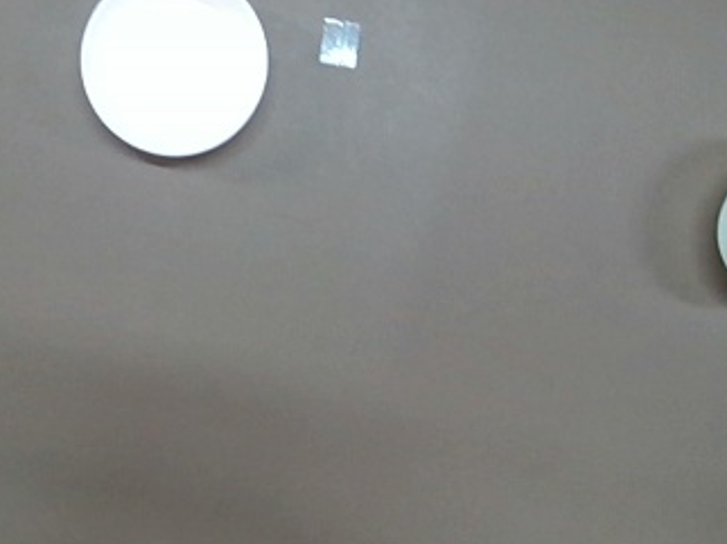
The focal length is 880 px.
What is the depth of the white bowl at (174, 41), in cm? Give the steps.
True size ≈ 12.4 cm
Opposite edges: (82, 62), (267, 62)
Apparent size = 267 − 82 = 185 px
Depth = focal length × true size ÷ apparent size = 880 × 12.4 ÷ 185 = 59.0 cm
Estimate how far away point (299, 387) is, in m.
0.629
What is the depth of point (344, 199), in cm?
61.5
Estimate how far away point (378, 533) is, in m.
0.641
